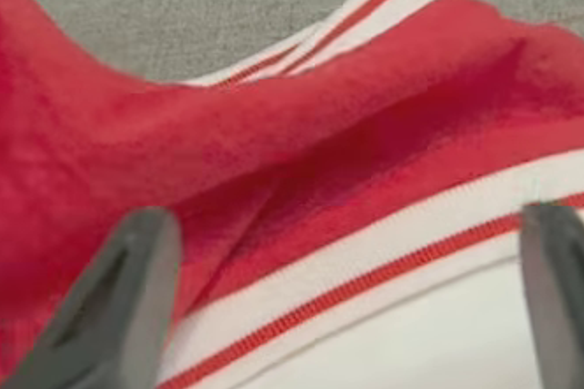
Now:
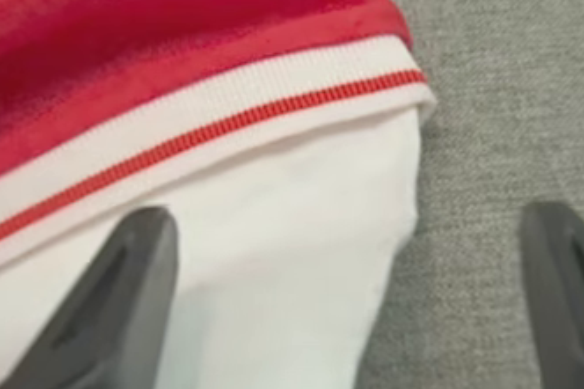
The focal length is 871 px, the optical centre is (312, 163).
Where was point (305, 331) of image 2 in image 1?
out of view
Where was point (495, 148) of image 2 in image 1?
out of view
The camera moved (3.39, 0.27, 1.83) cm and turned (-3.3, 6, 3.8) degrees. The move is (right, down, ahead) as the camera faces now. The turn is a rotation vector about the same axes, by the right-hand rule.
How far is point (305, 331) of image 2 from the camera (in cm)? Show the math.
Match in image 1: out of view, so can't triangulate
Estimated depth ≈ 11.9 cm
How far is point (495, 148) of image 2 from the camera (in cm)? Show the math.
Match in image 1: out of view, so can't triangulate
Estimated depth ≈ 15.3 cm
